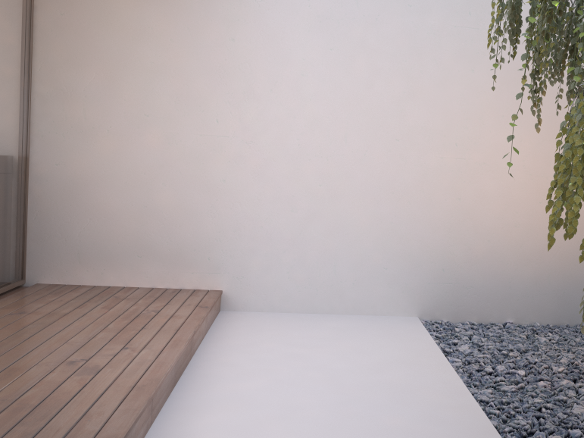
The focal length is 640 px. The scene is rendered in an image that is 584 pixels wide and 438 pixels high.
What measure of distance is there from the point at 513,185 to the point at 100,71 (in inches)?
107

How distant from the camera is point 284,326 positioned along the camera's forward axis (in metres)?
4.03

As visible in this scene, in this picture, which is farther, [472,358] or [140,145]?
[140,145]

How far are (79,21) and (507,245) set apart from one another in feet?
9.95

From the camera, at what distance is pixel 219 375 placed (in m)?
3.12

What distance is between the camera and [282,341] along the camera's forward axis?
12.2 ft

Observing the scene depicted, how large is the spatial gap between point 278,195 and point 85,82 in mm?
1294

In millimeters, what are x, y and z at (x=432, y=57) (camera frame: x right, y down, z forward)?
(902, -1083, 4232)

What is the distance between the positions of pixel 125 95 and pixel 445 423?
2.89 meters

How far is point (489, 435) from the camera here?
7.82ft

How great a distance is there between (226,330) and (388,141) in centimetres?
157

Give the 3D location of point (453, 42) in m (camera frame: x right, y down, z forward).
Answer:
(1.04, -1.20, 4.22)

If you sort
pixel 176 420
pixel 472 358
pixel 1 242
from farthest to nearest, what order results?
1. pixel 1 242
2. pixel 472 358
3. pixel 176 420

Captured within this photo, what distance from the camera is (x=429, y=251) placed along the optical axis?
14.3 feet

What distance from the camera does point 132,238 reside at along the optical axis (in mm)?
4388

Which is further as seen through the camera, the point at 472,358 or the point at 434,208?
the point at 434,208

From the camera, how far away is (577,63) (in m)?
2.25

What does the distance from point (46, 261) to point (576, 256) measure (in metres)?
3.48

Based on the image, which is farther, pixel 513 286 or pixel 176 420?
pixel 513 286

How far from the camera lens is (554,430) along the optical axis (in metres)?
2.48

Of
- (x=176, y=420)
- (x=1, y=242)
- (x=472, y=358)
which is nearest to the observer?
(x=176, y=420)

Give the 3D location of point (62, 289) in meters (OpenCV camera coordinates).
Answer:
(-1.31, 0.43, 4.28)

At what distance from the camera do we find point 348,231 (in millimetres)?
4346
